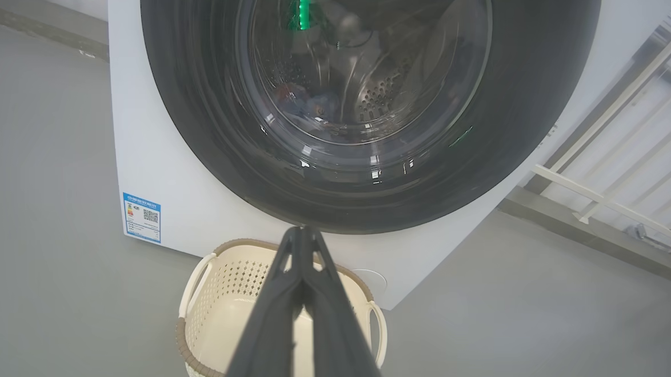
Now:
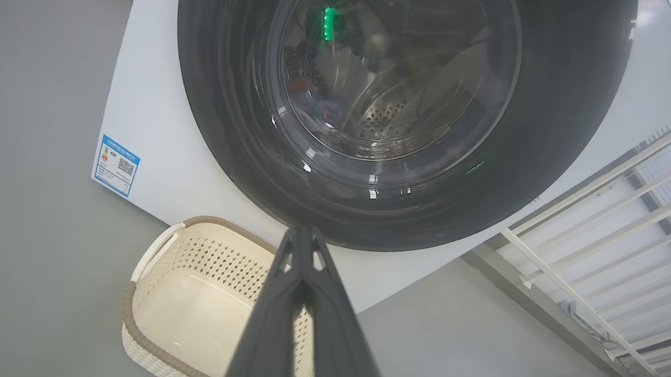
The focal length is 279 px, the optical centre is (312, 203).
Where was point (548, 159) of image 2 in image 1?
[552, 86]
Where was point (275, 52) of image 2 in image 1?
[247, 69]
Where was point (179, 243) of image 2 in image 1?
[215, 271]
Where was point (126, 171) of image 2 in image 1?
[152, 219]
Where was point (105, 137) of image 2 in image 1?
[125, 194]
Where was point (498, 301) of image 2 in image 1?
[556, 245]
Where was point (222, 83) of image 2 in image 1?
[208, 114]
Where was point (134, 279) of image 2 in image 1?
[181, 315]
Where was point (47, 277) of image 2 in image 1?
[110, 333]
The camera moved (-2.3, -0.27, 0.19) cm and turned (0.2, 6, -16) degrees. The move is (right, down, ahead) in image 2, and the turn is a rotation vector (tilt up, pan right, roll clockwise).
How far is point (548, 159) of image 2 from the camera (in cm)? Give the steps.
Match in image 1: (552, 86)
Lens distortion: too large to triangulate
Depth ≈ 33.0 cm
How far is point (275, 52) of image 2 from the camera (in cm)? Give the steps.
Match in image 1: (247, 69)
Lens distortion: small
Without the rotation = (247, 69) rotated by (-0.2, -6, 16) degrees = (257, 50)
Shift in x = 257 - 275 = -18 px
Pixels from centre = 257 - 312 = -55 px
Depth = (focal length * move right - pixels from centre * move ahead) / shift = (279 * (-2.3) - (-55) * 0.19) / (-18) = (-641.7 - (-10.45)) / (-18) = -631.25 / (-18) = 35.1 cm
